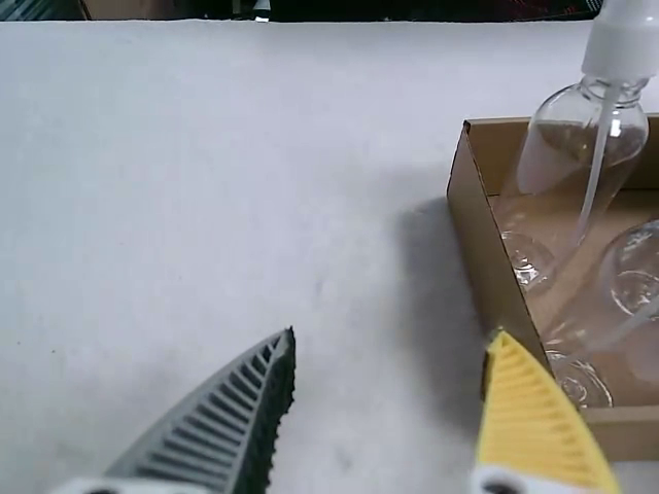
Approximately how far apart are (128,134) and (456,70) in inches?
10.62

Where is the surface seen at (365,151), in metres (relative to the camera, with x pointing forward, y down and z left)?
(0.333, -0.070, -0.025)

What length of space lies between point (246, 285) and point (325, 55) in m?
0.249

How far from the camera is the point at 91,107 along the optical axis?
37.3cm

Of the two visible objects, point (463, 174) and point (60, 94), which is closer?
point (463, 174)

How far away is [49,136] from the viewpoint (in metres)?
0.351

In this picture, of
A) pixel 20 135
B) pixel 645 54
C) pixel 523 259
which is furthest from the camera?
pixel 20 135

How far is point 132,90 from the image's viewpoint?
0.387m

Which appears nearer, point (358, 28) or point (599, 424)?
point (599, 424)

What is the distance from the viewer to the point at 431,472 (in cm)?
20.1

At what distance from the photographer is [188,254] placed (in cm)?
27.9

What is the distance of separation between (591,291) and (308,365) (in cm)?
15.5

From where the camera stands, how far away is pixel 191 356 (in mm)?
238

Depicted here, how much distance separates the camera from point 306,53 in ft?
1.374

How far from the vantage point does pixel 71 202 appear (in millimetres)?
308

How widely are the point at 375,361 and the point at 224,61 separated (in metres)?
0.309

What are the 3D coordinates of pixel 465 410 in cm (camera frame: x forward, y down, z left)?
(21.8, 7.5, -6.3)

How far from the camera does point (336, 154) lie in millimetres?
332

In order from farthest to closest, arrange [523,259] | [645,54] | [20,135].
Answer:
[20,135] → [523,259] → [645,54]

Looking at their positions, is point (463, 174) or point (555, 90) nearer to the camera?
point (463, 174)

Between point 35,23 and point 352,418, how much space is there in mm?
501

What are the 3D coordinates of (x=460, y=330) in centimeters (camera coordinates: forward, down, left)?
(24.3, 4.3, -6.8)

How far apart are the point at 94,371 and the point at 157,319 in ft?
0.125
